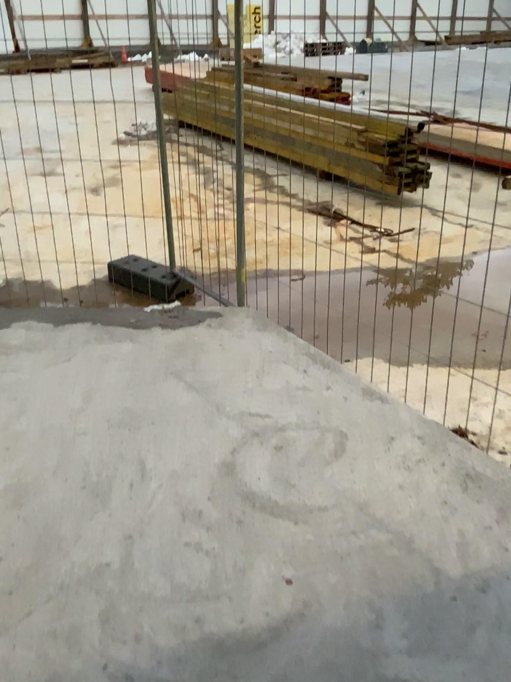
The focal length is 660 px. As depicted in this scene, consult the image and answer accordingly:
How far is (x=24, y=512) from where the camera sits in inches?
86.0

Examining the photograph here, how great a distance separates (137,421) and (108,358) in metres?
0.66

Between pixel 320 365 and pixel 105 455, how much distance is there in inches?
43.6

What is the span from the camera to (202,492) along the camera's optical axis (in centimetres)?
223

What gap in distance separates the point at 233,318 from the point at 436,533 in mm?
1913

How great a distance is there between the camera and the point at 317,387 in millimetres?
2890

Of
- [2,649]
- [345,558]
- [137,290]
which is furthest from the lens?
[137,290]

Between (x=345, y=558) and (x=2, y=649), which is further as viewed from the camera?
(x=345, y=558)

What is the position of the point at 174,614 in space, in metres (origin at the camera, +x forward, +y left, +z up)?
(1.76, 0.21, -0.72)

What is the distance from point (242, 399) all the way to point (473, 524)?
1112 millimetres

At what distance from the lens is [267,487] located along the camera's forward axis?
88.3 inches

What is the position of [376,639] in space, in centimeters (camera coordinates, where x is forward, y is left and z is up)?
(165, -30, -74)

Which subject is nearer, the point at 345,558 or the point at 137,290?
the point at 345,558

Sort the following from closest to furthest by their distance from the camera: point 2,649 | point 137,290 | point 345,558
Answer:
point 2,649 → point 345,558 → point 137,290

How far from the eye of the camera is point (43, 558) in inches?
77.8

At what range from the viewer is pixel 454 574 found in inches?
72.2

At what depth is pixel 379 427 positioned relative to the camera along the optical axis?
2.55m

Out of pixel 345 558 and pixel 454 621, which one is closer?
pixel 454 621

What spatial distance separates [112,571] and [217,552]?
308 millimetres

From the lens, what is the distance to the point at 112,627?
173cm

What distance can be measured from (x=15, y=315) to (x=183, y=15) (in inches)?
74.6

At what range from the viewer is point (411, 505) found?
2112 mm

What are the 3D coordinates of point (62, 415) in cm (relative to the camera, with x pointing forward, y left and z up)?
(275, 80, -31)
